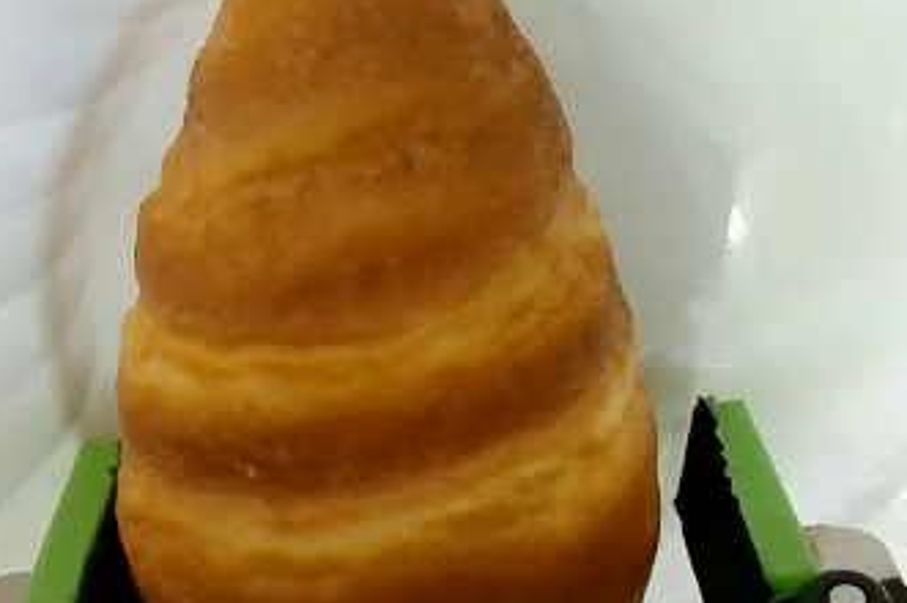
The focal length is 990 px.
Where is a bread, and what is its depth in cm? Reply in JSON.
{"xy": [376, 390], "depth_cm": 10.0}
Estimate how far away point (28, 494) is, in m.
0.14
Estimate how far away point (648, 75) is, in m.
0.12
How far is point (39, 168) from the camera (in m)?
0.12
